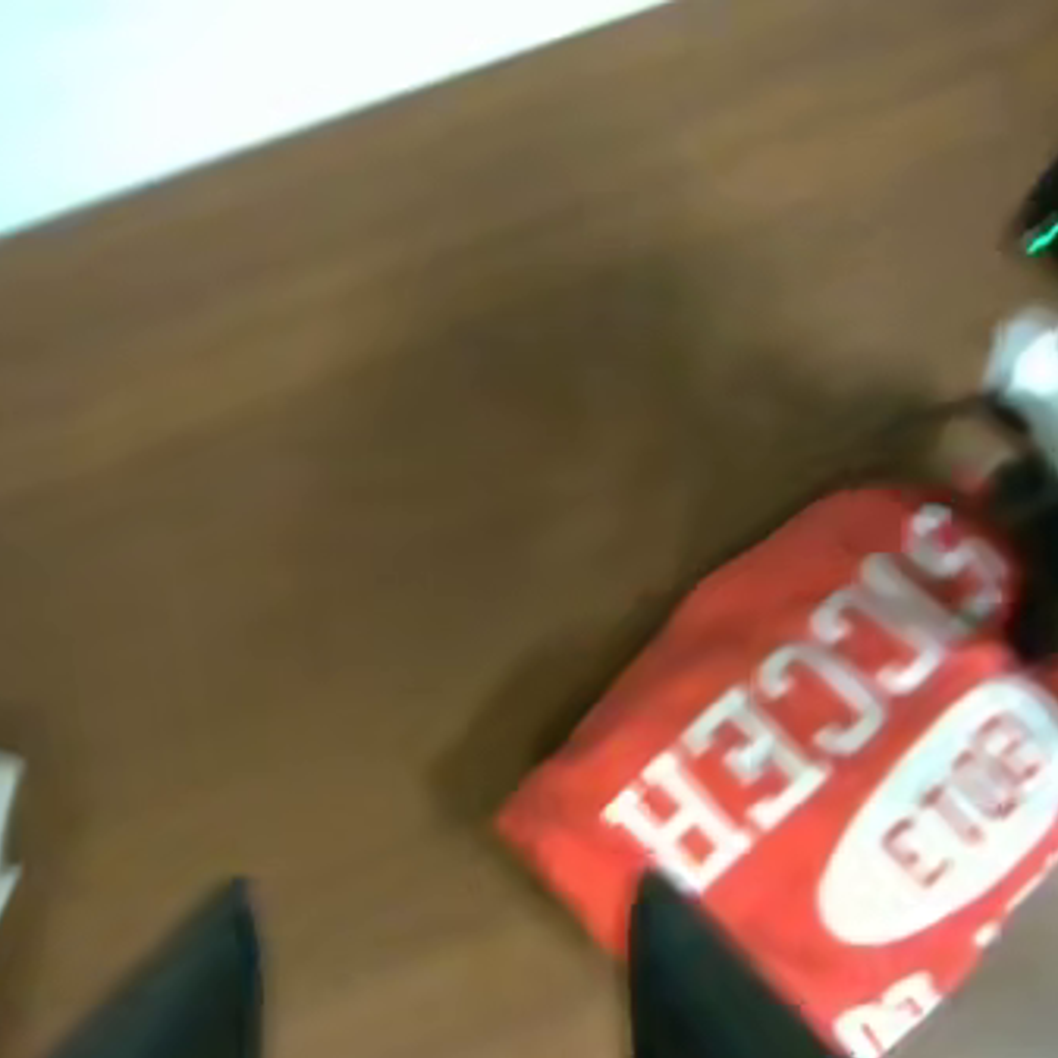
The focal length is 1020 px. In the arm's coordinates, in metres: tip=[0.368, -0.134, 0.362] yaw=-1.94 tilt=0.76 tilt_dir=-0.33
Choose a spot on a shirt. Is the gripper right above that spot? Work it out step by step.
Shirt: pixel (858, 798)
Spot straight below the gripper: (481, 895)
Gap right in the image ≈ 0.151 m
Gap up in the image ≈ 0.038 m
Image right, in the arm's axes = (cos(yaw), sin(yaw)) = (cos(-1.94), sin(-1.94)) = (-0.361, -0.933)
Image up, in the arm's axes = (-sin(yaw), cos(yaw)) = (0.933, -0.361)
Move = gap right × image right + gap up × image up = 0.151 × (-0.361, -0.933) + 0.038 × (0.933, -0.361) = (-0.019, -0.155) m
Target = tip + move = (0.368, -0.134) + (-0.019, -0.155) = (0.349, -0.289) m
Distance to move = √((-0.019)² + (-0.155)²) = 0.156 m
Lined up (within 0.02 m)? 0.156 ≥ 0.02, so no
